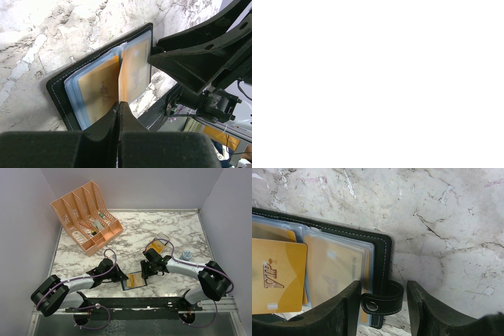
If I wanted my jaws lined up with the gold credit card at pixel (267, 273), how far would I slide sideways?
10.2 centimetres to the left
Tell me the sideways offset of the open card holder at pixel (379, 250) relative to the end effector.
0.3 centimetres to the left
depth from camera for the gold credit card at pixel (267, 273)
15.3 centimetres
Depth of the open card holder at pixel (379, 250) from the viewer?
13.7 centimetres
